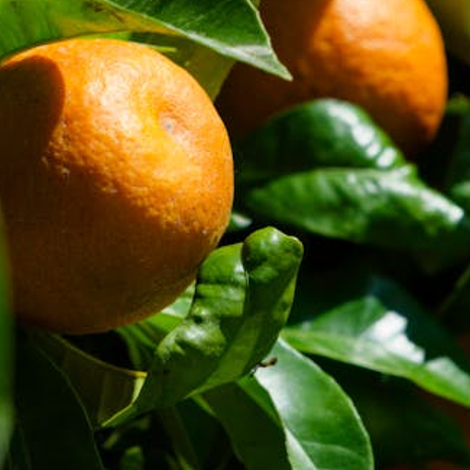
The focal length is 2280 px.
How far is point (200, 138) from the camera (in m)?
0.548
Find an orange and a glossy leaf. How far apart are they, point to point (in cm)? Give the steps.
Orange: at (100, 180), depth ≈ 53.1 cm
Glossy leaf: at (130, 16), depth ≈ 54.2 cm
Gap across the image ≈ 3.8 cm
Depth gap = 54.2 - 53.1 = 1.1 cm
Total distance = √(gap across the image² + depth gap²) = √(3.8² + 1.1²) = 4.0 cm
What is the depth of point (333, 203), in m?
0.648
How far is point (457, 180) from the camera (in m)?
0.708
